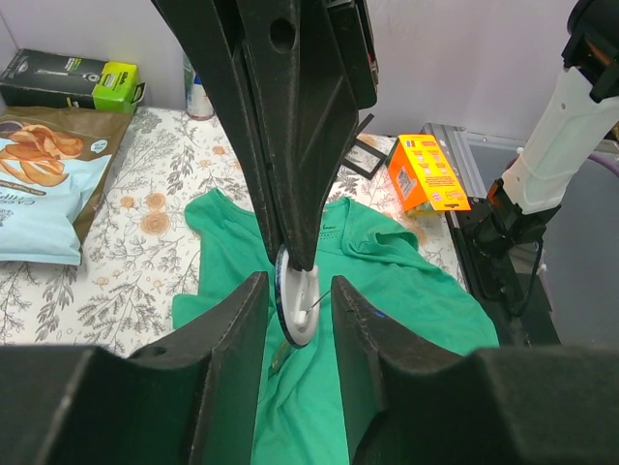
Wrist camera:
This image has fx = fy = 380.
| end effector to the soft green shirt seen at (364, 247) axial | 0.264 metres |
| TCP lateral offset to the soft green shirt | 0.091 metres to the right |
